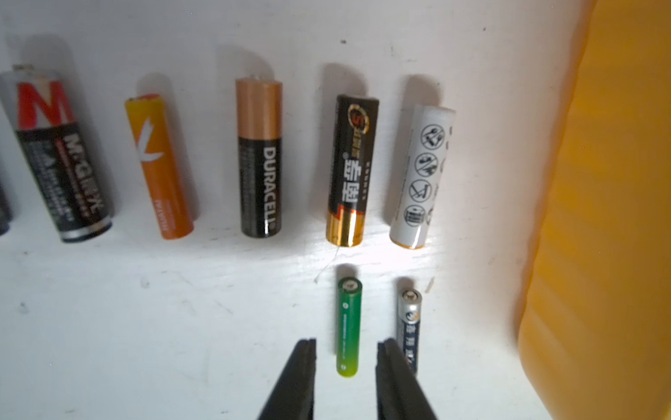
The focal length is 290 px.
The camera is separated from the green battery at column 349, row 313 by 12.3 centimetres.
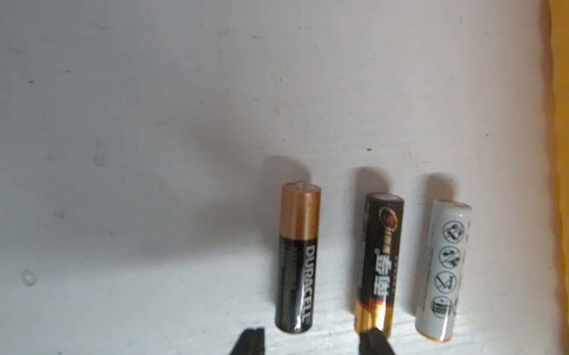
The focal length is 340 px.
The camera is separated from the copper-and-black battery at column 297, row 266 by 12.2 centimetres.
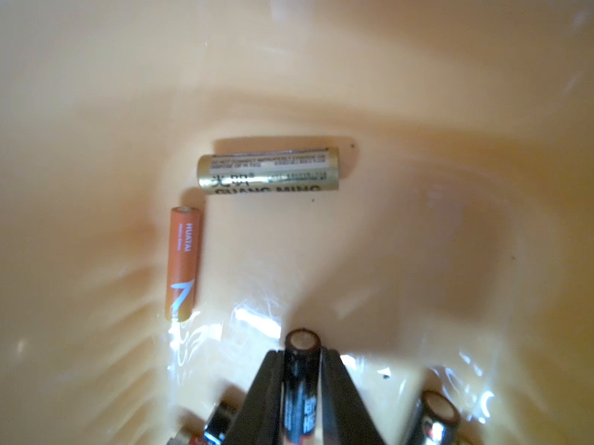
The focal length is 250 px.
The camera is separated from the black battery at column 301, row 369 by 8.4 centimetres.
